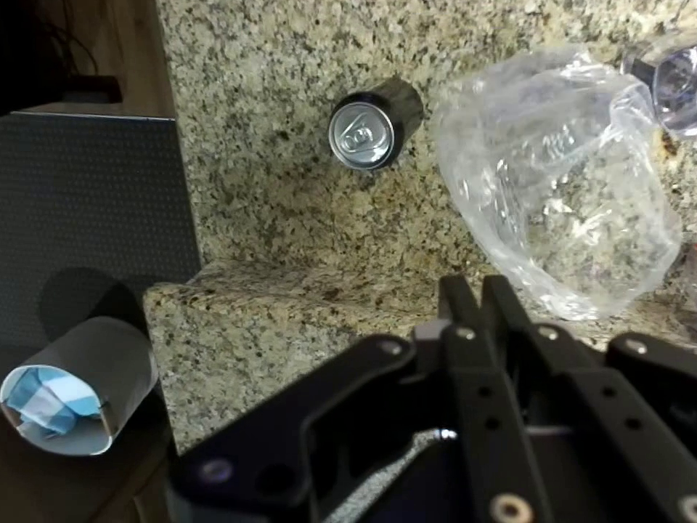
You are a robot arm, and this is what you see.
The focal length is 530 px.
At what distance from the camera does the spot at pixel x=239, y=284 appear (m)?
0.6
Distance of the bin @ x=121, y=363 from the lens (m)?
1.8
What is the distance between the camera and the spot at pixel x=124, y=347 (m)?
1.8
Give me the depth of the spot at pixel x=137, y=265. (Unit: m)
1.7
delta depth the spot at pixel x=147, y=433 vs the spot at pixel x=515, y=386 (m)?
1.9
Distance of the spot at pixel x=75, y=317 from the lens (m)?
1.9
